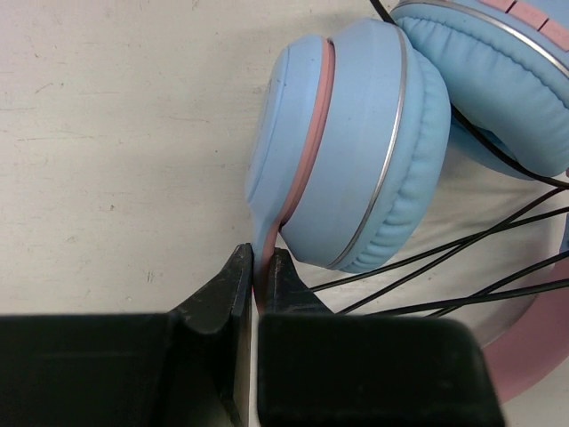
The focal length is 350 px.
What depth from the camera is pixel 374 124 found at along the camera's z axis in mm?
95

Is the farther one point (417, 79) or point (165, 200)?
point (165, 200)

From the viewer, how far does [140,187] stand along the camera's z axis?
0.195 meters

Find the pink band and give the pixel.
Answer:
[270, 237]

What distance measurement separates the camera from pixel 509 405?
21.9 centimetres

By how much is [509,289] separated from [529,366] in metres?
0.042

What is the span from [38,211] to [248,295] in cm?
16.2

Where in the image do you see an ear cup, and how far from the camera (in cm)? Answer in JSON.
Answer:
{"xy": [356, 133], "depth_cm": 9.6}

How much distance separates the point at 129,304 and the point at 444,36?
20.5cm

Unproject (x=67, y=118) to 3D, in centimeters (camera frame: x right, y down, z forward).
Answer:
(-11.5, -5.3, 18.8)

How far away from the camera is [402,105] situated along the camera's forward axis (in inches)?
3.77

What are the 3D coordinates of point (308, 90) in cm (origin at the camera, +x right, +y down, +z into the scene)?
(0.9, -3.6, 10.0)

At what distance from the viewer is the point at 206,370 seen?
0.052 metres

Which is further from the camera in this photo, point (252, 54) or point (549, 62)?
point (252, 54)

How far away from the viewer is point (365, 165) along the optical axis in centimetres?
9.7

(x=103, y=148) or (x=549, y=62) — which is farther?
(x=103, y=148)

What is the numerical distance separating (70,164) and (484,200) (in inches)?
9.17

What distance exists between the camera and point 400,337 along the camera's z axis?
0.033m

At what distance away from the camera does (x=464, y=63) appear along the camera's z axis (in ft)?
0.349
